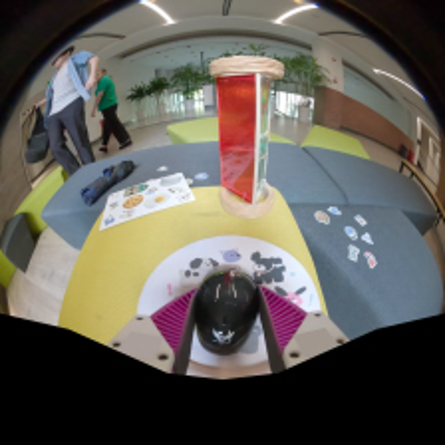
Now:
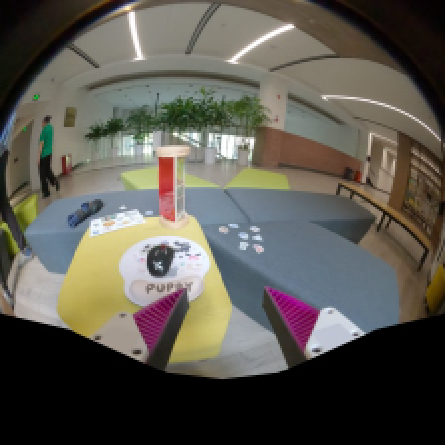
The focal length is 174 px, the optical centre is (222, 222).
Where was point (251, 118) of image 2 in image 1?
[309, 75]
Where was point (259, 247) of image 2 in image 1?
[371, 257]
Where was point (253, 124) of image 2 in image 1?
[312, 81]
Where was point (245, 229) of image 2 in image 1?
[349, 219]
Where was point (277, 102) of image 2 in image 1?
[333, 64]
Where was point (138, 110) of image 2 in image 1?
[182, 67]
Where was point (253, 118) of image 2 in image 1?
[311, 76]
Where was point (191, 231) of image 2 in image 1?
[280, 224]
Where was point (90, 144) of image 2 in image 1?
[133, 104]
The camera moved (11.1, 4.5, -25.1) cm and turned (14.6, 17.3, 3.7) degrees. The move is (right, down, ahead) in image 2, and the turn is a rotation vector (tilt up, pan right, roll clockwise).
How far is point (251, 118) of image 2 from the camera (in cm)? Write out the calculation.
Match in image 1: (309, 75)
Lens distortion: too large to triangulate
Depth ≈ 378.9 cm
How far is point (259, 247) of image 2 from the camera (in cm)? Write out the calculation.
Match in image 1: (371, 257)
Lens distortion: too large to triangulate
Depth ≈ 56.9 cm
